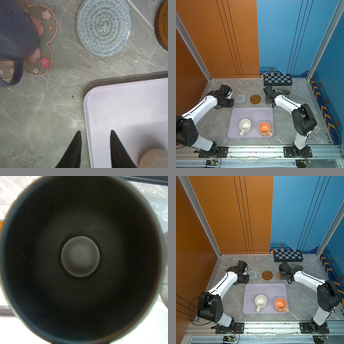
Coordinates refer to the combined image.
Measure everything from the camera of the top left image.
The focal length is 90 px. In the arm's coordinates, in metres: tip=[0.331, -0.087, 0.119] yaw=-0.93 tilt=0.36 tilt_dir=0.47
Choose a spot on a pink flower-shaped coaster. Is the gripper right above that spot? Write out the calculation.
Pink flower-shaped coaster: pixel (44, 62)
Going straight down, the gripper lands at: (92, 102)
Offset right in the picture ≈ -0.091 m
Offset up in the picture ≈ 0.078 m
Picture right, in the arm's axes = (cos(yaw), sin(yaw)) = (cos(-0.93), sin(-0.93)) = (0.598, -0.802)
Picture up, in the arm's axes = (-sin(yaw), cos(yaw)) = (0.802, 0.598)
Move = offset right * picture right + offset up * picture up = -0.091 * (0.598, -0.802) + 0.078 * (0.802, 0.598) = (0.008, 0.120) m
Target = tip + move = (0.331, -0.087) + (0.008, 0.120) = (0.339, 0.033) m
Distance to move = sqrt(0.008^2 + 0.120^2) = 0.120 m
Lined up (within 0.02 m)? 0.120 >= 0.02, so no
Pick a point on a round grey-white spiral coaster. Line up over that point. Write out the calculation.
Round grey-white spiral coaster: pixel (104, 27)
Going straight down, the gripper lands at: (92, 102)
Offset right in the picture ≈ 0.024 m
Offset up in the picture ≈ 0.138 m
Picture right, in the arm's axes = (cos(yaw), sin(yaw)) = (cos(-0.93), sin(-0.93)) = (0.598, -0.802)
Picture up, in the arm's axes = (-sin(yaw), cos(yaw)) = (0.802, 0.598)
Move = offset right * picture right + offset up * picture up = 0.024 * (0.598, -0.802) + 0.138 * (0.802, 0.598) = (0.125, 0.063) m
Target = tip + move = (0.331, -0.087) + (0.125, 0.063) = (0.456, -0.024) m
Distance to move = sqrt(0.125^2 + 0.063^2) = 0.140 m
Lined up already (within 0.02 m)? 0.140 >= 0.02, so no
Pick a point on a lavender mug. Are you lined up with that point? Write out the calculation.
Lavender mug: pixel (8, 29)
Going straight down, the gripper lands at: (92, 102)
Offset right in the picture ≈ -0.092 m
Offset up in the picture ≈ 0.105 m
Picture right, in the arm's axes = (cos(yaw), sin(yaw)) = (cos(-0.93), sin(-0.93)) = (0.598, -0.802)
Picture up, in the arm's axes = (-sin(yaw), cos(yaw)) = (0.802, 0.598)
Move = offset right * picture right + offset up * picture up = -0.092 * (0.598, -0.802) + 0.105 * (0.802, 0.598) = (0.029, 0.137) m
Target = tip + move = (0.331, -0.087) + (0.029, 0.137) = (0.360, 0.050) m
Distance to move = sqrt(0.029^2 + 0.137^2) = 0.140 m
Lined up (within 0.02 m)? 0.140 >= 0.02, so no
